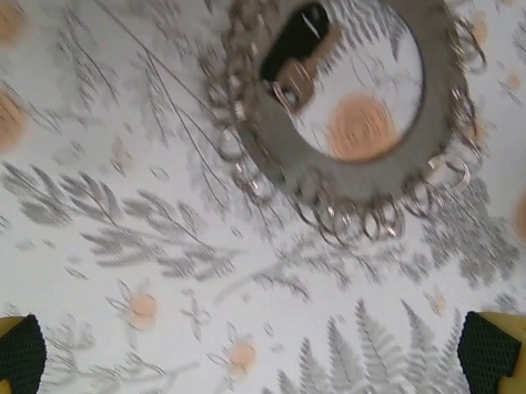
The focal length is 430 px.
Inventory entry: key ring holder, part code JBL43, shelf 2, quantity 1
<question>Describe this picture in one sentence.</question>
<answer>A grey ring edged with many small metal loops, with a small black-and-metal item at its inner edge, lies on a pale surface printed with leaves and orange dots, with the gripper's two fingertips at the lower corners.</answer>
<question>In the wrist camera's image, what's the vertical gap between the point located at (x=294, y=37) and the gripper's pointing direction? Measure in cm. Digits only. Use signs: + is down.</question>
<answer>-4.1</answer>
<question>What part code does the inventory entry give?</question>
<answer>JBL43</answer>
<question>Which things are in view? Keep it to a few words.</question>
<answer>grey ring, metal loops, black-and-metal item, leaf-patterned surface, gripper fingertips</answer>
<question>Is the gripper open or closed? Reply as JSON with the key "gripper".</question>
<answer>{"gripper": "open"}</answer>
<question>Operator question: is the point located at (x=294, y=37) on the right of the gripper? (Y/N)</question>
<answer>Y</answer>
